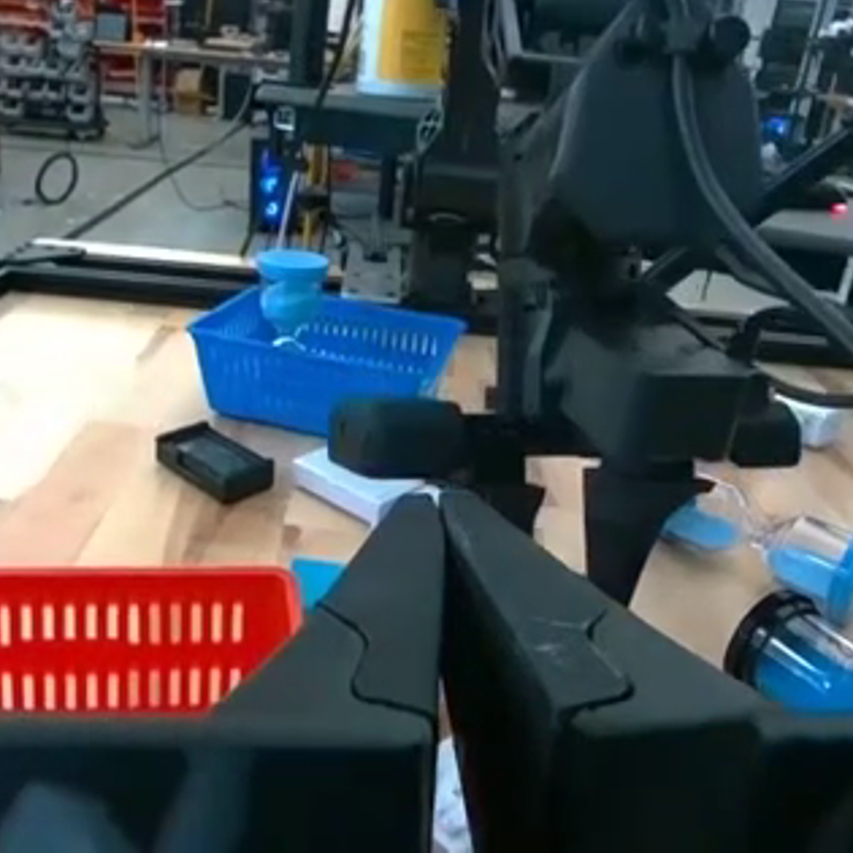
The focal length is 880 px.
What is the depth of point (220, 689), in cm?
30.9
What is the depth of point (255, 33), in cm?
497.0
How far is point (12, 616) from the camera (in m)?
0.29
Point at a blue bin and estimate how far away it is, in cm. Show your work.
Pixel: (255, 380)
Edges: (196, 344), (433, 384)
Size in the image = sqrt((433 - 196)**2 + (384 - 344)**2) = 240 px
True size ~ 14.4 cm
Depth = focal length * true size / size in the image = 880 * 14.4 / 240 = 52.8 cm
